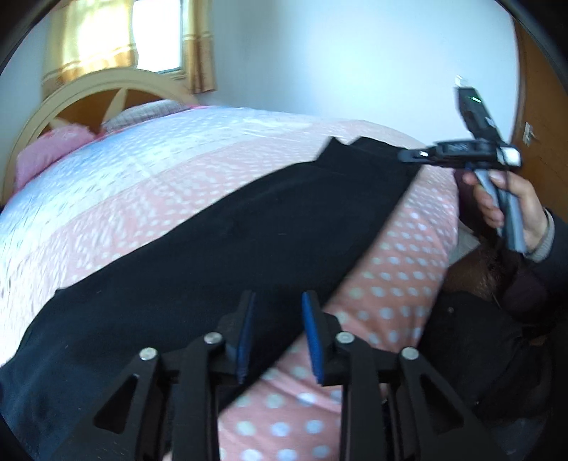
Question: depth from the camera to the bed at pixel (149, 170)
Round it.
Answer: Approx. 15 inches

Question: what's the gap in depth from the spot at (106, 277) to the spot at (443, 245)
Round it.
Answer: Approx. 3 inches

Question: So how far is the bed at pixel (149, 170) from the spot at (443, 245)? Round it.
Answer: Approx. 21 inches

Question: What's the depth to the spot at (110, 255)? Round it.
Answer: Approx. 8 inches

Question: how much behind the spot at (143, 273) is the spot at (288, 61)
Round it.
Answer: Approx. 50 inches

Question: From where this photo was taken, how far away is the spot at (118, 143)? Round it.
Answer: Approx. 25 inches

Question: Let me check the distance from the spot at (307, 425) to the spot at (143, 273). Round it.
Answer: Approx. 7 inches

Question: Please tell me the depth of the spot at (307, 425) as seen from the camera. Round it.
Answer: Approx. 4 inches

